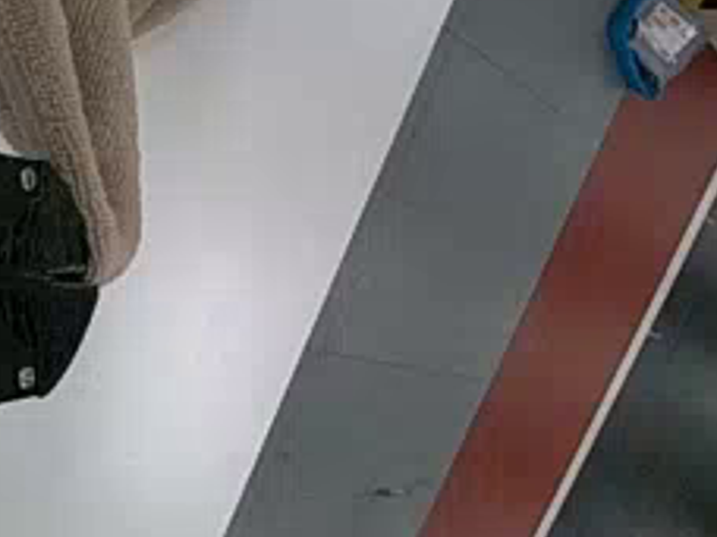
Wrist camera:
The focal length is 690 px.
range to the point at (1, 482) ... 1.4 feet
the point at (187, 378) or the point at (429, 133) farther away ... the point at (429, 133)
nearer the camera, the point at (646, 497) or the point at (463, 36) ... the point at (463, 36)
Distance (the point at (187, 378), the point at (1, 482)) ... 0.4 feet
